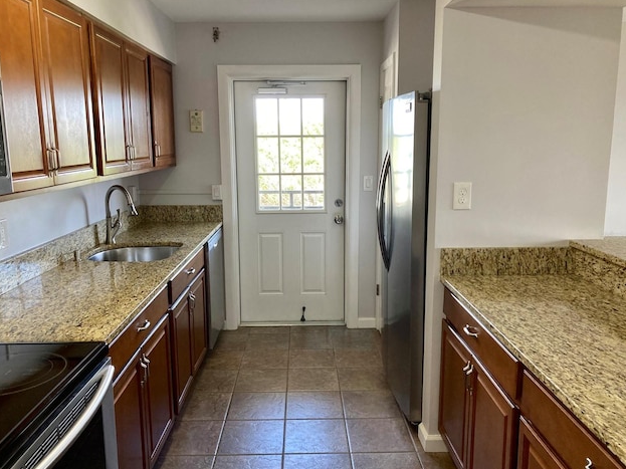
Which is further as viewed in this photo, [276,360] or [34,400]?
[276,360]

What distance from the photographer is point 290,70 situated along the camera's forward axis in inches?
141

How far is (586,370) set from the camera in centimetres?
127

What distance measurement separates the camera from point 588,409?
1094mm

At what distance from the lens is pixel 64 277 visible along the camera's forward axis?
2.22 meters

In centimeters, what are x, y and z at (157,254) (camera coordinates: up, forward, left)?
(-12, 299, 94)

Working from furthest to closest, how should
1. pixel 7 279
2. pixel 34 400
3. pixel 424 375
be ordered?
pixel 424 375 > pixel 7 279 > pixel 34 400

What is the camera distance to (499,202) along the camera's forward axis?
2.18 m

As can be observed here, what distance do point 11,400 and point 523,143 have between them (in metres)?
2.04

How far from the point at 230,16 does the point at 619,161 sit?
9.33 feet

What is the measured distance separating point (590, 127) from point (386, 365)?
5.51 ft

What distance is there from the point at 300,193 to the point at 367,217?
21.9 inches

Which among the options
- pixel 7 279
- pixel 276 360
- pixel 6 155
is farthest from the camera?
pixel 276 360

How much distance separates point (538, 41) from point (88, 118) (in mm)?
1967

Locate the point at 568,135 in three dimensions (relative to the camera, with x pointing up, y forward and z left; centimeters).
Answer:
(43, 211, -109)

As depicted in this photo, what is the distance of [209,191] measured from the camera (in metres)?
3.75

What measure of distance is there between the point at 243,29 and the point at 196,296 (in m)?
1.95

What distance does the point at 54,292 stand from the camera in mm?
1987

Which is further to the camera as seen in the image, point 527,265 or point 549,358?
point 527,265

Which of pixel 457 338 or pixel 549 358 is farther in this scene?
pixel 457 338

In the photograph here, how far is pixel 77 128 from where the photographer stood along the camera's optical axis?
2117 millimetres

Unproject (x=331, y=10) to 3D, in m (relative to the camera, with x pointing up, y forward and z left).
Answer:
(1.46, 3.24, -0.12)

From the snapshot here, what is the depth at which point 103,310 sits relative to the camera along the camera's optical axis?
5.79 feet
